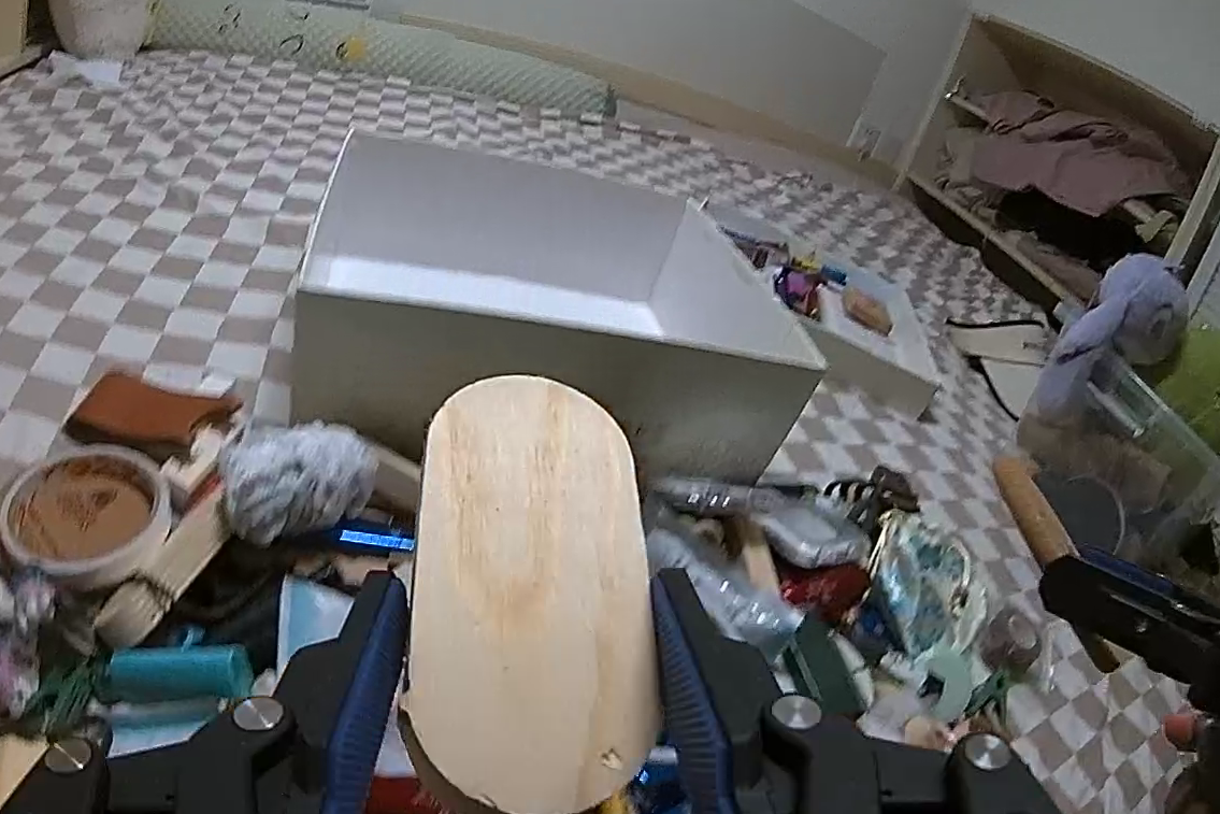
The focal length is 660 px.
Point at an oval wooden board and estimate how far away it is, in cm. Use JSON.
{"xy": [529, 703], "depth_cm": 9.6}
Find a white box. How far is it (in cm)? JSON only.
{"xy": [451, 266], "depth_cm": 57.4}
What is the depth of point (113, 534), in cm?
26.4
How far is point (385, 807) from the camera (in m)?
0.188
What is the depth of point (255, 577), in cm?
26.5
